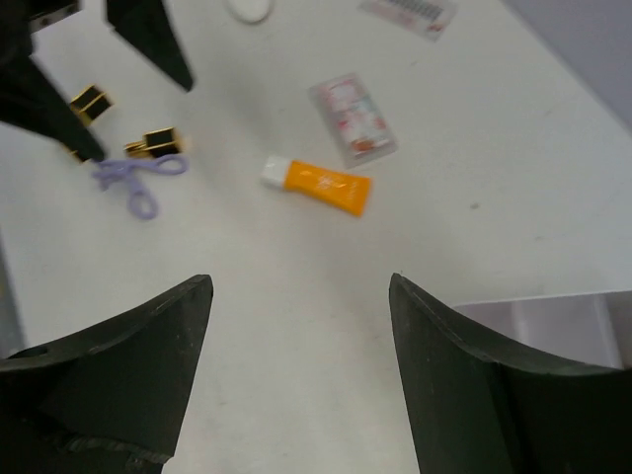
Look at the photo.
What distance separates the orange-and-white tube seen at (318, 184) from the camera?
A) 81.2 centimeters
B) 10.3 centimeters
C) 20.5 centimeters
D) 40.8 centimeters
D) 40.8 centimeters
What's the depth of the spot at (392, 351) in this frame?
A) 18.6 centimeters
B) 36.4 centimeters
B) 36.4 centimeters
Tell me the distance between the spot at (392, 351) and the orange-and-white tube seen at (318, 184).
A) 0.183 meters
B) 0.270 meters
A) 0.183 meters
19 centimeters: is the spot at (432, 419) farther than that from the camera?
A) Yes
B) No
B) No
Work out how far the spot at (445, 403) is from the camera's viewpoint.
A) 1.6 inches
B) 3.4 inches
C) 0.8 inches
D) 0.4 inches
B) 3.4 inches
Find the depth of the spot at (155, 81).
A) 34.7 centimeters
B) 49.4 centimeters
B) 49.4 centimeters
